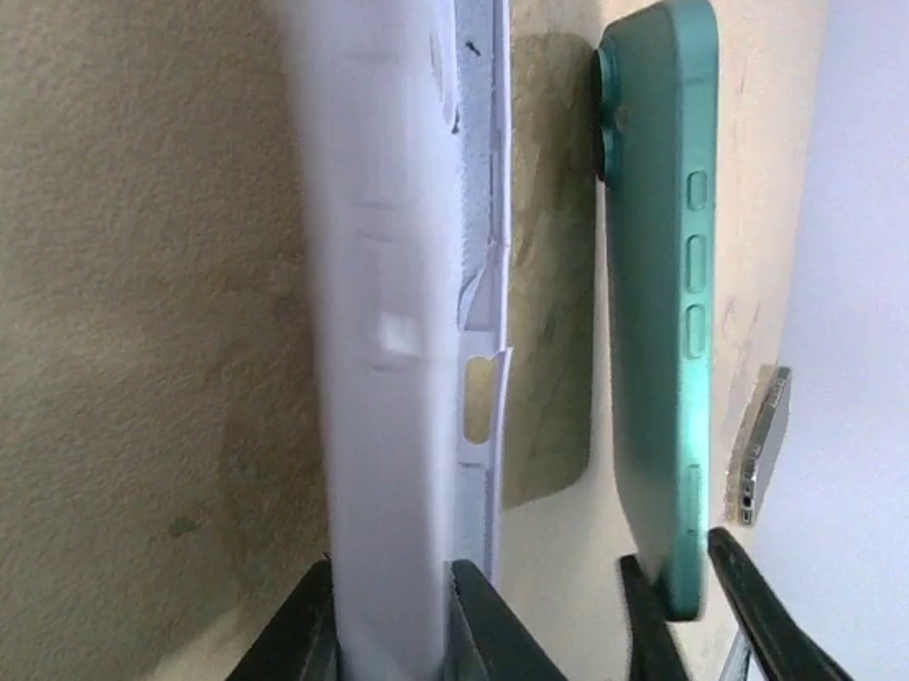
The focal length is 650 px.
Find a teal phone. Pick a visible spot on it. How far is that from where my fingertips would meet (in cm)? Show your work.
Where the fingertips would meet: pixel (394, 594), depth ≈ 9.5 cm
Teal phone: pixel (655, 69), depth ≈ 13.4 cm
Forward = object depth − fingertip depth = 13.4 − 9.5 = 3.9 cm
Right of the fingertips ≈ 5.5 cm
Down from the fingertips ≈ -9.6 cm
Total distance = √(forward² + right² + down²) = √(3.9² + 5.5² + (-9.6)²) = 11.7 cm
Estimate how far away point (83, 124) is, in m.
0.07
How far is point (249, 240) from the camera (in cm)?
8.9
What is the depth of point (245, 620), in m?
0.10
